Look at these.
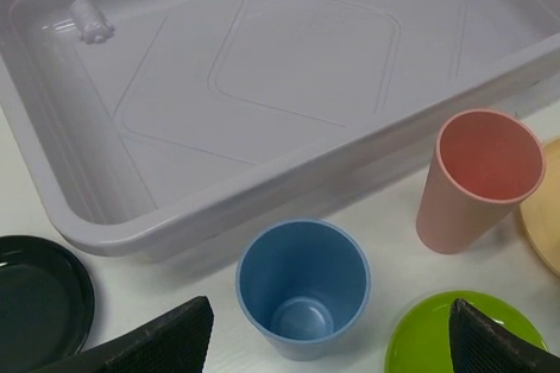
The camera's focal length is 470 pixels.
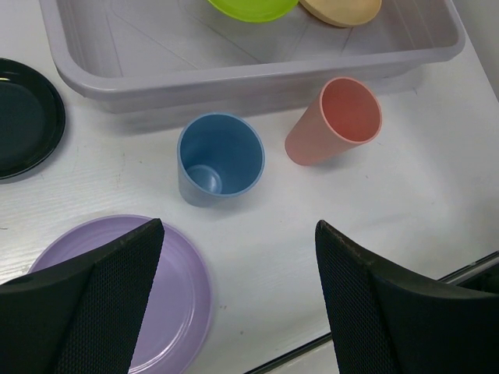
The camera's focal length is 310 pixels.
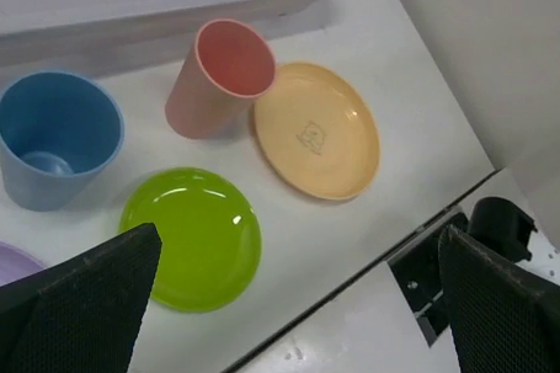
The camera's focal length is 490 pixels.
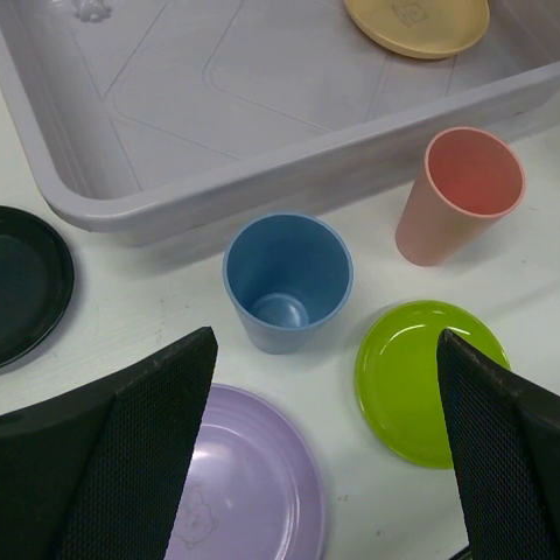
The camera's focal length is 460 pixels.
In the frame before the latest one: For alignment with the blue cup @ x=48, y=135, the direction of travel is left.
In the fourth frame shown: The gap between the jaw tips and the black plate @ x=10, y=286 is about 14 in.
